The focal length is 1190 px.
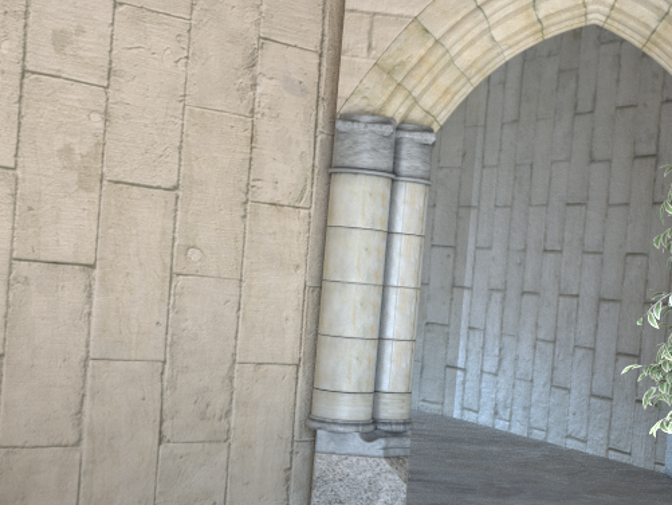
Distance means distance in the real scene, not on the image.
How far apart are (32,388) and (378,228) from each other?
1.55 m

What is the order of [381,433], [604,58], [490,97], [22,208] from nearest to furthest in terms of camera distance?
[22,208] < [381,433] < [604,58] < [490,97]

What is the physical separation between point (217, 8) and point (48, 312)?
140 centimetres

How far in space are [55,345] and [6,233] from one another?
0.45m

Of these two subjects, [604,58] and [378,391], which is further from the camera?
[604,58]

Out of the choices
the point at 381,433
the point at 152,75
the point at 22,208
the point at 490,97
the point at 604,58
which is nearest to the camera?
the point at 22,208

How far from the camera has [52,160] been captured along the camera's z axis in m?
4.50

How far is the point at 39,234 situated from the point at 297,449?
4.90ft

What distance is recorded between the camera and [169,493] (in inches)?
190

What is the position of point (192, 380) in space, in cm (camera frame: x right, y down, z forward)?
(-58, 52, 488)

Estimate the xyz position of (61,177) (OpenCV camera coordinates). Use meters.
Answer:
(-1.01, -0.27, 4.52)

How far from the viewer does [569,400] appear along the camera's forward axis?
8477 mm

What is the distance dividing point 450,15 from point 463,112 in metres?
5.09

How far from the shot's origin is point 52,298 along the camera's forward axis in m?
4.51

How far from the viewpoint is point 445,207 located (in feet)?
33.5

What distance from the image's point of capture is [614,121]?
8.30m

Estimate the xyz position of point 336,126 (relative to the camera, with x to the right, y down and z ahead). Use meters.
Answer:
(0.00, -0.53, 5.06)

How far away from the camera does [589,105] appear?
8590 millimetres

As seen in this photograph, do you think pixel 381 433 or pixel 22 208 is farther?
pixel 381 433

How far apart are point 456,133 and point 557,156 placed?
1.47m

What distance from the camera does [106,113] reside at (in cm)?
462

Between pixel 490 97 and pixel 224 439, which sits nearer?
pixel 224 439

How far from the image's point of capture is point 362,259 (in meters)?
5.04
